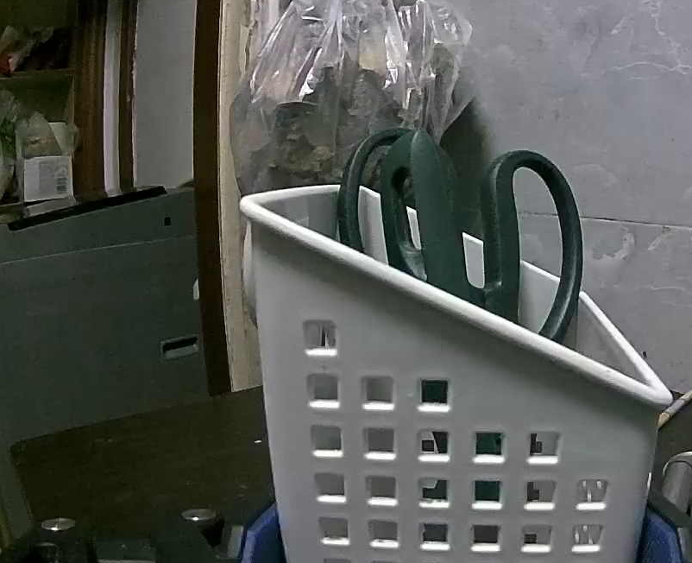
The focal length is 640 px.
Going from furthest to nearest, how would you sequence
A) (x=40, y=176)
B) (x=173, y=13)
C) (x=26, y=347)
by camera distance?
(x=40, y=176), (x=173, y=13), (x=26, y=347)

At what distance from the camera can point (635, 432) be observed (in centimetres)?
9.9

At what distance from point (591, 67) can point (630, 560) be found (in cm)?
51.6

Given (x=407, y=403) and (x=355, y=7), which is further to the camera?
(x=355, y=7)

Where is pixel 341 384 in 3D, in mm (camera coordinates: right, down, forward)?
(-1, 17, 108)

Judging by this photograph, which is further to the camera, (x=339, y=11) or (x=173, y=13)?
(x=173, y=13)

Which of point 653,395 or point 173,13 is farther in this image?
point 173,13

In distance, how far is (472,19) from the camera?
635 mm

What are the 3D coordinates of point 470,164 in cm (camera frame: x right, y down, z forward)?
(12.8, -12.3, 66.0)

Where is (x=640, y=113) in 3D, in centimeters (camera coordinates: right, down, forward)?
(24.3, -14.7, 49.3)

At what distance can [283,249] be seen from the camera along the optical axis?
0.350 ft

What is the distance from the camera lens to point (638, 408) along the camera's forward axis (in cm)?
9.8

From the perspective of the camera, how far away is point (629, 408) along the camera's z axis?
0.324 ft

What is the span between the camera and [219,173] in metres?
0.807

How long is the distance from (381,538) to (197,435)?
0.357 meters

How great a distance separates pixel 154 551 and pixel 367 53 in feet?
1.624

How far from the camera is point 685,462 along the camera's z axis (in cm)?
32.1

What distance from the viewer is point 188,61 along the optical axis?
1379 millimetres

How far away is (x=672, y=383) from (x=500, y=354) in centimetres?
47.1

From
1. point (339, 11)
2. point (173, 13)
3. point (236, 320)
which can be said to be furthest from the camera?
point (173, 13)

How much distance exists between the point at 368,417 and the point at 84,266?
103.6 centimetres

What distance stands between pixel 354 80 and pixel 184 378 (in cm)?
80.4

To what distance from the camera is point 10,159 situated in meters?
1.703
